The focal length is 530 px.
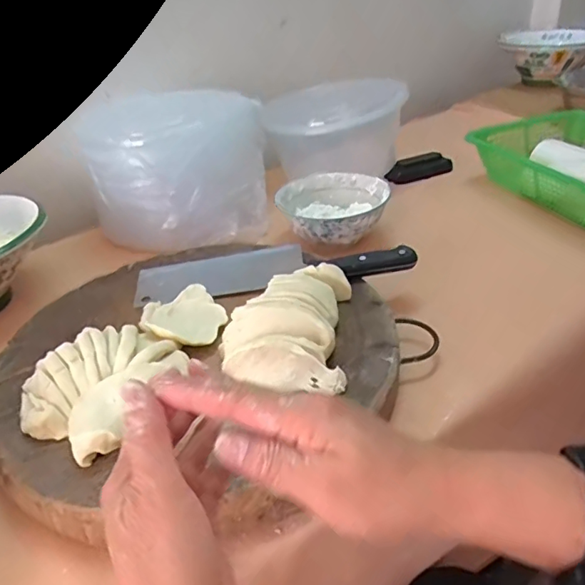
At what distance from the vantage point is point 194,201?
2.266 feet

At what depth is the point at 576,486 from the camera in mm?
241

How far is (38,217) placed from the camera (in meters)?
0.646

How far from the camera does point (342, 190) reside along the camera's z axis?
74.0 cm

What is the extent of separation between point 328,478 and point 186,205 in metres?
0.519

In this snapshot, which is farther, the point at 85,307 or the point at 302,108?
the point at 302,108

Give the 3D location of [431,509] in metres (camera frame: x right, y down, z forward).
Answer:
(0.061, 0.095, 0.232)

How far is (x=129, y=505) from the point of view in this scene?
0.224 m

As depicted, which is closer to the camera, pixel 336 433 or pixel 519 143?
pixel 336 433

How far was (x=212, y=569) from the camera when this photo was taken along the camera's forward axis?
224 millimetres

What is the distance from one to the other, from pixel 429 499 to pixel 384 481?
2.2 cm

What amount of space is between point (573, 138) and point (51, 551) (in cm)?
90.2

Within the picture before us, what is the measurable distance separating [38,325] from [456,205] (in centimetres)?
58.2

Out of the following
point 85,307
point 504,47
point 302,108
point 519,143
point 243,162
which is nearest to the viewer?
point 85,307

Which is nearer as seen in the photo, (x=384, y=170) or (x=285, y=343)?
(x=285, y=343)

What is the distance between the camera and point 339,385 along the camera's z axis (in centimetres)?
40.4

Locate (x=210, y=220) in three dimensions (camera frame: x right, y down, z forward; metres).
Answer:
(-0.109, -0.095, 0.703)

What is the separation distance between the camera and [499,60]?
4.076ft

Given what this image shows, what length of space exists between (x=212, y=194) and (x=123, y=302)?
0.220 metres

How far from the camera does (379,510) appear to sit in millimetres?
228

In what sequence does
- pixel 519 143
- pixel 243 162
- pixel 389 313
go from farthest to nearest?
pixel 519 143 → pixel 243 162 → pixel 389 313

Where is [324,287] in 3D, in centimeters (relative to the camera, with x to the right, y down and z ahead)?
(3.1, -0.4, 50.2)

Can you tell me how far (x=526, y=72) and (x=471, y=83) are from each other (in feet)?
0.530
